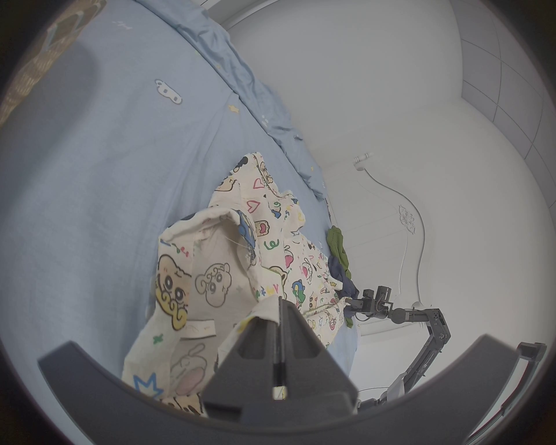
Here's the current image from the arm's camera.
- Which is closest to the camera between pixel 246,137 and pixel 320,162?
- Pixel 246,137
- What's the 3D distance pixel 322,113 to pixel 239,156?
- 62.5 in
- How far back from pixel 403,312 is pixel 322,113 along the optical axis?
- 37.7 in
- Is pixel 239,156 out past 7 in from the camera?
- Yep
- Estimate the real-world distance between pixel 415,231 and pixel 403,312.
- 28.1 in
